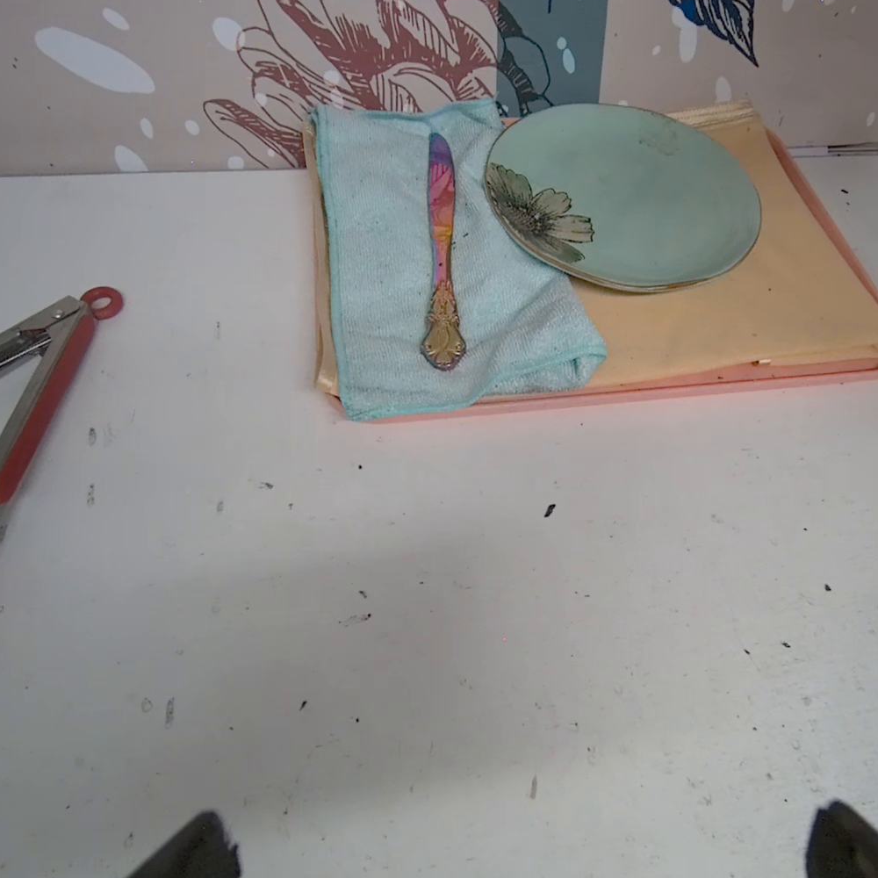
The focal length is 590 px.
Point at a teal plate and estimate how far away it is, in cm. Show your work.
Location: (622, 196)
Opposite edges: (489, 155), (756, 238)
Size in the image = √((756 - 489)² + (238 - 155)²) = 280 px
Real size ≈ 19.7 cm
Distance from the camera = focal length × real size / size in the image = 590 × 19.7 / 280 = 41.5 cm
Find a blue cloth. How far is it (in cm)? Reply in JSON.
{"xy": [535, 342], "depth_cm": 32.4}
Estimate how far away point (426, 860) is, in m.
0.24
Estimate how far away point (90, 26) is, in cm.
38.8
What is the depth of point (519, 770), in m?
0.26
